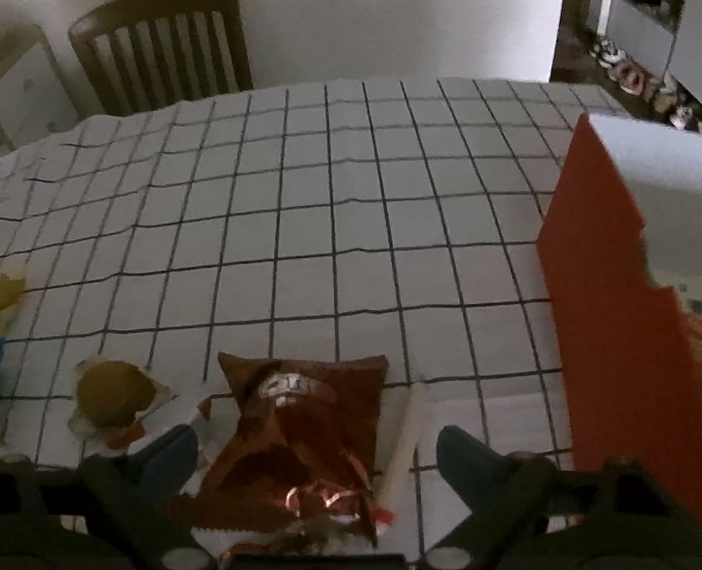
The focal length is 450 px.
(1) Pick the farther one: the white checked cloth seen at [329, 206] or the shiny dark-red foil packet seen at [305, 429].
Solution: It would be the white checked cloth.
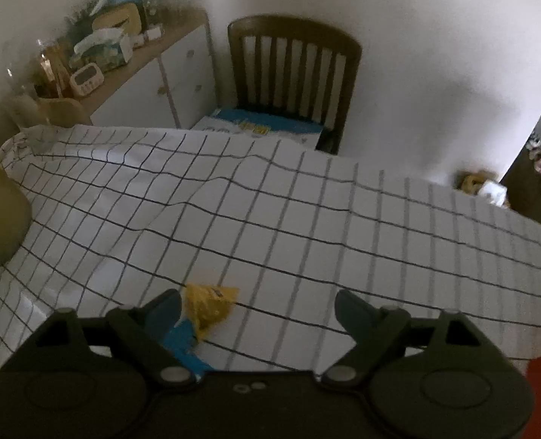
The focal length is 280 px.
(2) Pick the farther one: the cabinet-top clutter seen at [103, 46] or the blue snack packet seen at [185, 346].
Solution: It would be the cabinet-top clutter.
